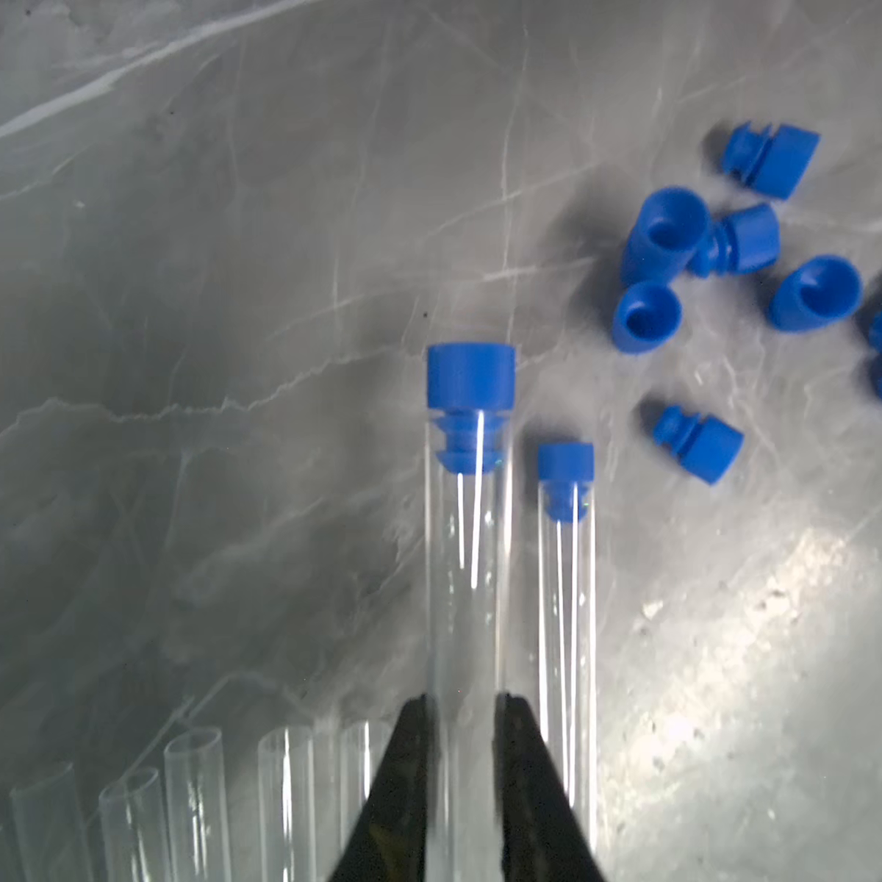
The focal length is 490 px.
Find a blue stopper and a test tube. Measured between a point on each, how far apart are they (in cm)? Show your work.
Blue stopper: at (819, 295), depth ≈ 12.7 cm
Test tube: at (564, 461), depth ≈ 13.6 cm
Gap across the image ≈ 7.6 cm
Depth gap = 13.6 - 12.7 = 0.9 cm
Distance = √(gap across the image² + depth gap²) = √(7.6² + 0.9²) = 7.7 cm
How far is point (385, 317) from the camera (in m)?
0.15
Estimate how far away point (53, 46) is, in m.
0.17
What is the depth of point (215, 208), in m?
0.16
